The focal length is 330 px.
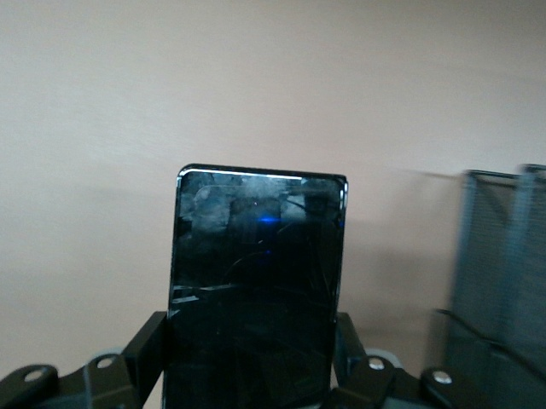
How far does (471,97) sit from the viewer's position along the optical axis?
0.308 m

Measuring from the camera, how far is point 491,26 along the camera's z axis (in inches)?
12.10

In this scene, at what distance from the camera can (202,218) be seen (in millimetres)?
141

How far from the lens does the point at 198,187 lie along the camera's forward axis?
0.140 meters

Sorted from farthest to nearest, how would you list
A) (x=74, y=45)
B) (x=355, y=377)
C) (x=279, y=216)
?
1. (x=74, y=45)
2. (x=279, y=216)
3. (x=355, y=377)

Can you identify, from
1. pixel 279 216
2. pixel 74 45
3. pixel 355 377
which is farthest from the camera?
pixel 74 45

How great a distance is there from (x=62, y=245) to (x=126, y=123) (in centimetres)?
12.0

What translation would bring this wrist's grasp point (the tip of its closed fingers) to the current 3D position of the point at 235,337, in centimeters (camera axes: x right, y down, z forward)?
(-0.6, -0.3, -2.3)

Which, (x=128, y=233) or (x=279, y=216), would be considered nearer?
(x=279, y=216)

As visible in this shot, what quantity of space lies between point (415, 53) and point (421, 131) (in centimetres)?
7.2

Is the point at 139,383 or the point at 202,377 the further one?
the point at 202,377

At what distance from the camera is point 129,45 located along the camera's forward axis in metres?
0.283

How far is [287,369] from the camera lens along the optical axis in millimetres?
141

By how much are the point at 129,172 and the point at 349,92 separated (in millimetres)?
209

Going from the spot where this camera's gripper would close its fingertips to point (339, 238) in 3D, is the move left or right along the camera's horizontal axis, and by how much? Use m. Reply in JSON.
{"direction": "right", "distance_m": 0.038}

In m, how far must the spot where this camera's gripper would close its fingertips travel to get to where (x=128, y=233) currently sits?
0.175

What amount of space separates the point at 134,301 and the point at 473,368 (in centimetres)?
28.6

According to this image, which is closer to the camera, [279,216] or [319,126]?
[279,216]

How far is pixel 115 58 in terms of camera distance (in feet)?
0.927

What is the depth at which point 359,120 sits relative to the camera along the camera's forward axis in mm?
300

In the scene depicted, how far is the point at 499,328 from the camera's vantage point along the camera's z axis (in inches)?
9.43

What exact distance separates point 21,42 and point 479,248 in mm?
425

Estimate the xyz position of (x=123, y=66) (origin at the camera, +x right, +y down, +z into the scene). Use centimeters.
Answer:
(-13.1, -12.0, 28.3)

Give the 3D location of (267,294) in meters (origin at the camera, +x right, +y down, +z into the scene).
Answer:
(-0.003, 0.038, 0.141)

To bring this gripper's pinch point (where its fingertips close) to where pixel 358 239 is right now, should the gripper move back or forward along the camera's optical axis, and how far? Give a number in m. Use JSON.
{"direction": "forward", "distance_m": 0.140}

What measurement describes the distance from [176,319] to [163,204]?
0.546 feet

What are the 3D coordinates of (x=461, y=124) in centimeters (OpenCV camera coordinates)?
(17.5, -7.6, 30.8)
